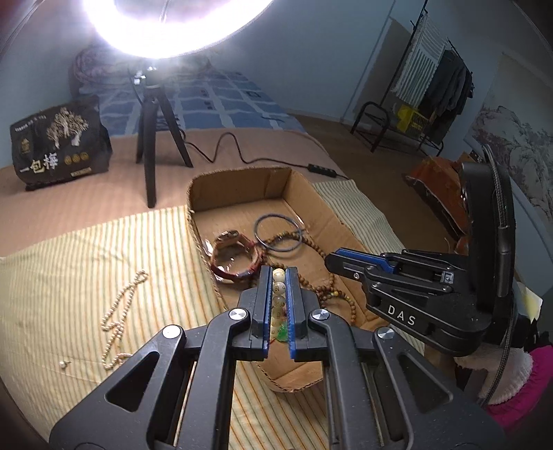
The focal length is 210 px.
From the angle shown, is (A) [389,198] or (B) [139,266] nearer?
(B) [139,266]

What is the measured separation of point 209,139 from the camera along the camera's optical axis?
44.8cm

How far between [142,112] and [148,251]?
0.21 meters

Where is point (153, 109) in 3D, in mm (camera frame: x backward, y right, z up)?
(-230, -171, 151)

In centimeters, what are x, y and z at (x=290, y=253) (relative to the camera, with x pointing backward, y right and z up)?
(-29.0, 1.9, -4.7)

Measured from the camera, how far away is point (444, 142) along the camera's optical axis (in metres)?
2.12

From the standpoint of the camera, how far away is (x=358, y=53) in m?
1.38

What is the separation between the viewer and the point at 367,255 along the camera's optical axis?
0.549ft

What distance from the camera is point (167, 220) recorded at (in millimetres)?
273

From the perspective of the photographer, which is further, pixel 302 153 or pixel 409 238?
pixel 409 238

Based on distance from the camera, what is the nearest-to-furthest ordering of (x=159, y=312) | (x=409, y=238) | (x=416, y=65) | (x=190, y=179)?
1. (x=159, y=312)
2. (x=190, y=179)
3. (x=409, y=238)
4. (x=416, y=65)

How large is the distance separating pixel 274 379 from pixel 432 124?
263.7 centimetres

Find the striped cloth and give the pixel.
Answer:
(62, 270)

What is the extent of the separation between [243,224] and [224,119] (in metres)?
0.42

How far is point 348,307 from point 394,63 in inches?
94.49

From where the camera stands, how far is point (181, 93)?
67.9 cm

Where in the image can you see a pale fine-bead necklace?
(121, 311)

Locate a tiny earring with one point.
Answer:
(64,363)

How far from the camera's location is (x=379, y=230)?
383 millimetres

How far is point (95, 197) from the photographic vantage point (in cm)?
25.7
